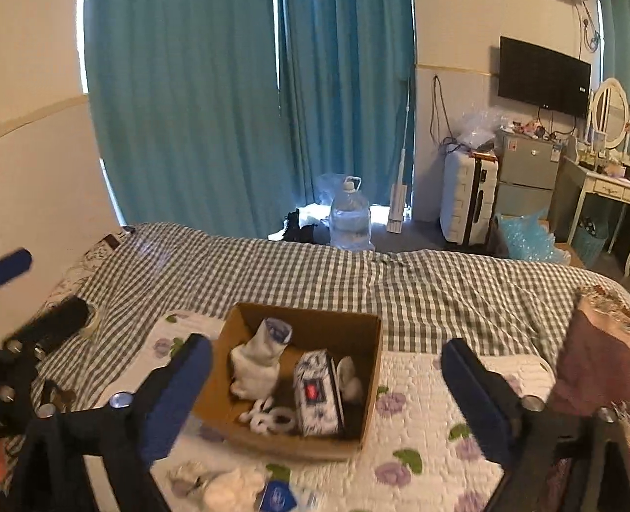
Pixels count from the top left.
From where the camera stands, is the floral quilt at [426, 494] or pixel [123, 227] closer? The floral quilt at [426, 494].
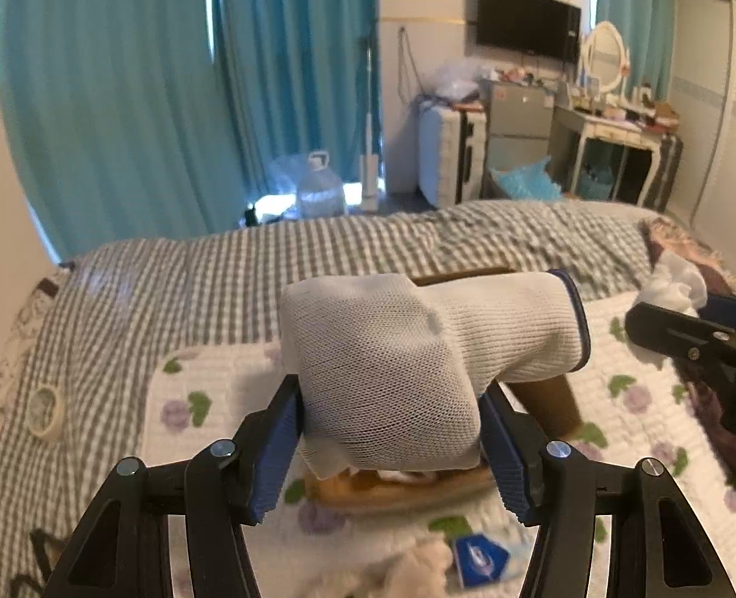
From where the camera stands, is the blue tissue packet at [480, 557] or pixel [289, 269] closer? The blue tissue packet at [480, 557].
